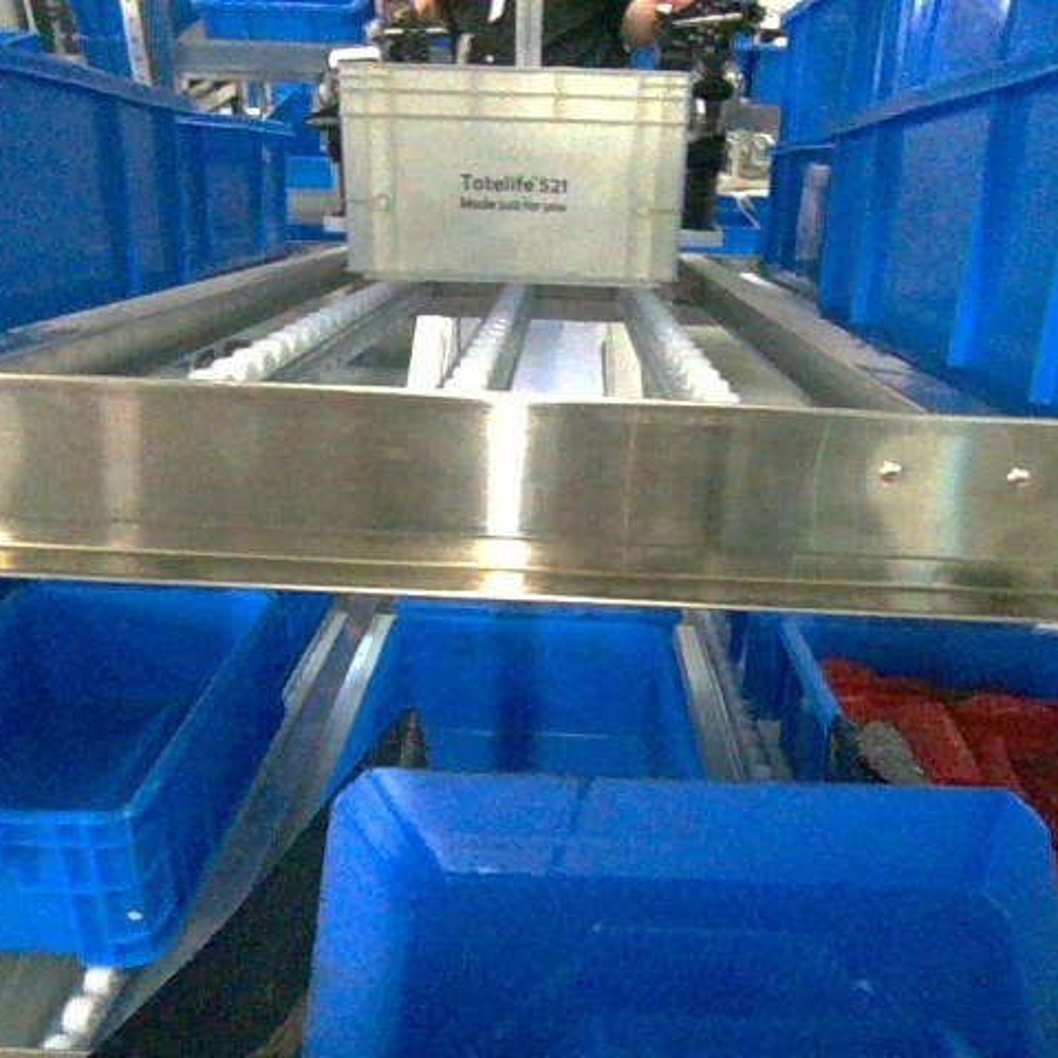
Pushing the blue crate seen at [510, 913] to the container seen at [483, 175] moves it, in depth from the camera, farther
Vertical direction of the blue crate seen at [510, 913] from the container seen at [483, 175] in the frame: down
